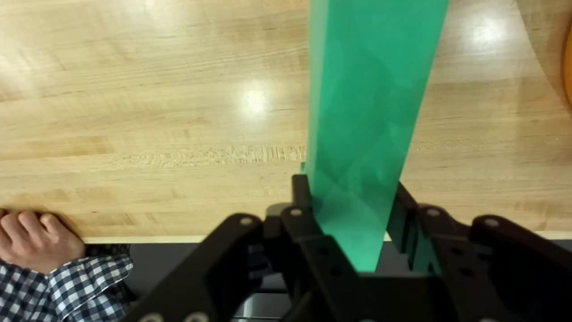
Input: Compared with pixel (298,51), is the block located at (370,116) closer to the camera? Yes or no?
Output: yes
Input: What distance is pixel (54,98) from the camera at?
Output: Around 33.5 cm.
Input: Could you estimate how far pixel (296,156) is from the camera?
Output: It's 35.5 cm away.
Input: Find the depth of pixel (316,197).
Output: It's 13.7 cm away.
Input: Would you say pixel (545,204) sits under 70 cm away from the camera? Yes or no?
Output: yes
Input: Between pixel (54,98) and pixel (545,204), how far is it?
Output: 53.6 cm or so.
